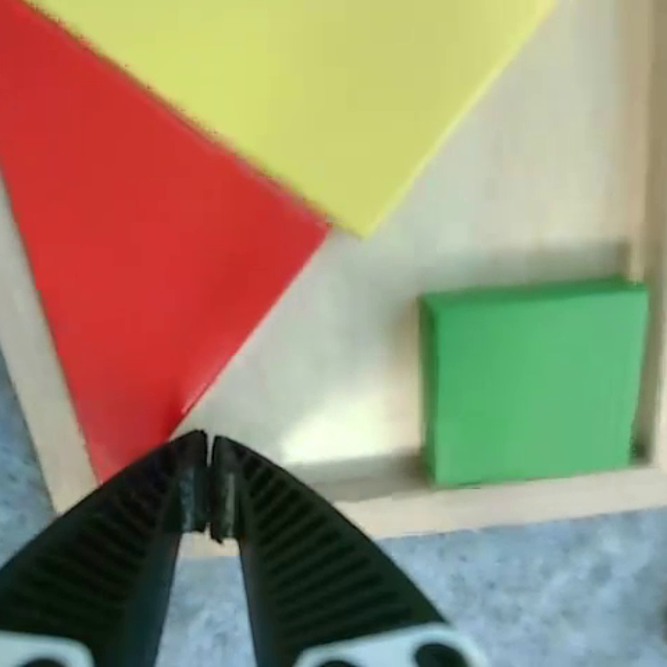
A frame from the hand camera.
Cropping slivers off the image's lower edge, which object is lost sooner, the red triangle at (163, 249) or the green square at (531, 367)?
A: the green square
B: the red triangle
A
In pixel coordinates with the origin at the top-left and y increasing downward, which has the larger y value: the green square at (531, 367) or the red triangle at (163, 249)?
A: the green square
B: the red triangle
A
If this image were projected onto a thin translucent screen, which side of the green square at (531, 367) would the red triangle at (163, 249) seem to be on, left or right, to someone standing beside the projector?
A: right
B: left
B
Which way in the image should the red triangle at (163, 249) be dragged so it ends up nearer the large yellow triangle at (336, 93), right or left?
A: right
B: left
A
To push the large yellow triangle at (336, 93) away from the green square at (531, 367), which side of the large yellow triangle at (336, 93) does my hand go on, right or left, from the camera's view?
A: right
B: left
A
